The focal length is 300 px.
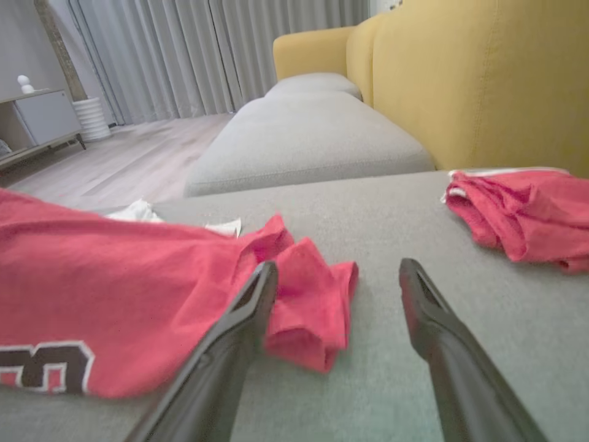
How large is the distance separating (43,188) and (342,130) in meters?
2.050

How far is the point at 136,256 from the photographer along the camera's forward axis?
206 millimetres

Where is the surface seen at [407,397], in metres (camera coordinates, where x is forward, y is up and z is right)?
(0.151, -0.097, 0.061)

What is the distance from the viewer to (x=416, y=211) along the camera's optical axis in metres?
0.314

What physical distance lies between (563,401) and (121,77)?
4.364 m

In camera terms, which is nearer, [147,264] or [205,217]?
[147,264]

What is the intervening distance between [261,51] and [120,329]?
3.729m

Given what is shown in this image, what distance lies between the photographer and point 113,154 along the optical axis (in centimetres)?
253.8

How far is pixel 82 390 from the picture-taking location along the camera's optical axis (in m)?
0.182

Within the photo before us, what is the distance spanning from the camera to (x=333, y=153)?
64.8 cm

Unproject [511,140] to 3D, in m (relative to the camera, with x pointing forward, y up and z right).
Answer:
(0.519, 0.152, 0.400)

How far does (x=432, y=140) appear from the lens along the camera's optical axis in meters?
0.689

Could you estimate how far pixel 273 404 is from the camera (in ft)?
0.530

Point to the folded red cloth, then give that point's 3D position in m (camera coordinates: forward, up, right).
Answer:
(561, 221), at (0.202, 0.001, 0.202)

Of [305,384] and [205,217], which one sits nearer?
[305,384]

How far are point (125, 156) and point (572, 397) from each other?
2.721 m

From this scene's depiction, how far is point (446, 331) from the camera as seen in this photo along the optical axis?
71 millimetres

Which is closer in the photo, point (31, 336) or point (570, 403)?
point (570, 403)
